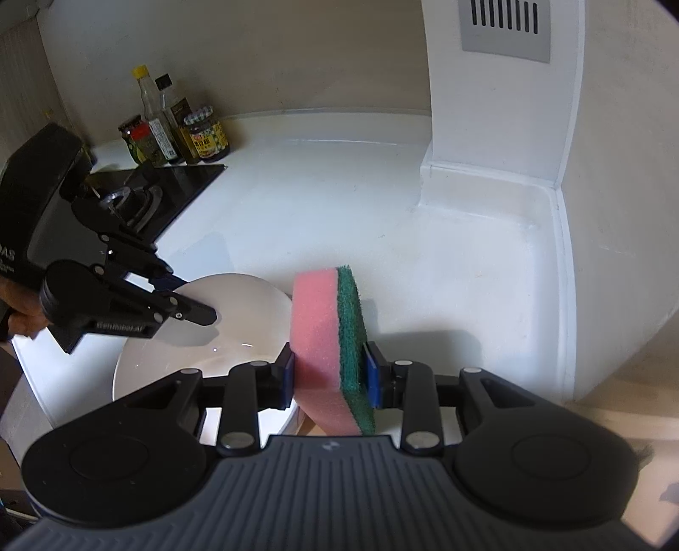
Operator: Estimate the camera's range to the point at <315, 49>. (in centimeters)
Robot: Roughly 36.9 centimetres.
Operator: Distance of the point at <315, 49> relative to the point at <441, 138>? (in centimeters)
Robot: Roughly 24.8 centimetres.
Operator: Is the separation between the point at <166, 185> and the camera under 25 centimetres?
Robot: No.
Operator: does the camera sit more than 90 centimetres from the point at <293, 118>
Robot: No.
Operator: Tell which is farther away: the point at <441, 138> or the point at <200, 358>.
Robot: The point at <441, 138>.
